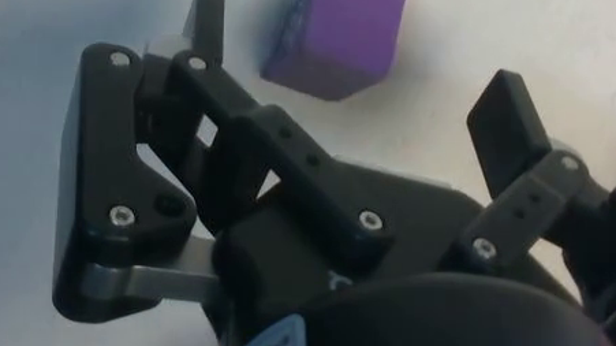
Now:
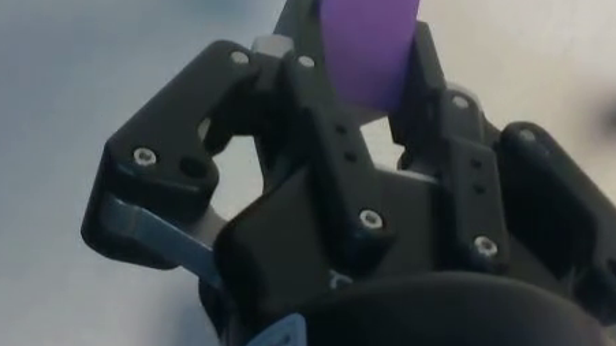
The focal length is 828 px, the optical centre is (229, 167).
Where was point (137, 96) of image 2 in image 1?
hidden
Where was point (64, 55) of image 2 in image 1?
[41, 103]
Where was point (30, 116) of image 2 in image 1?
[4, 170]
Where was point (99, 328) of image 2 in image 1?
out of view
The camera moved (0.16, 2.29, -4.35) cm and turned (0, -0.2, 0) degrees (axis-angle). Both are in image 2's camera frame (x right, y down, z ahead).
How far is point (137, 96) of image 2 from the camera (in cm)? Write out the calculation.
Same point in image 1: hidden, so can't triangulate
Depth ~ 35.3 cm
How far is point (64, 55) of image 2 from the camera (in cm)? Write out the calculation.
Same point in image 1: (41, 103)
Lens distortion: small
Without the rotation = (41, 103) rotated by (0, 0.2, 0) degrees = (44, 103)
Disparity in y = 103 - 55 = 48 px
Pixels from centre = 103 - 167 = -64 px
Depth = (focal length * move down - pixels from centre * move ahead) / disparity = (828 * 2.29 - (-64) * (-4.35)) / 48 = (1896.12 - 278.4) / 48 = 1617.72 / 48 = 33.7 cm
